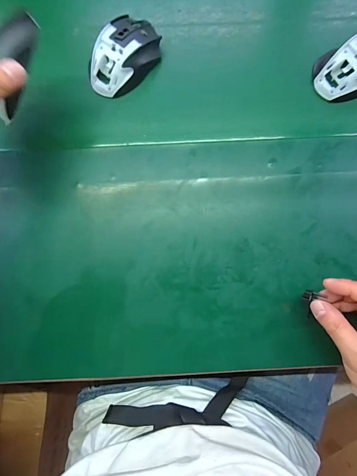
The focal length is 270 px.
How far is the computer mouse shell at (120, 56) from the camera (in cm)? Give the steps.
Edge pixels: (125, 14), (125, 95)
Physical span ≈ 11.0 cm
Apparent span = 95 - 14 = 81 px
Depth = focal length × physical span / apparent span = 270 × 11.0 / 81 = 36.7 cm
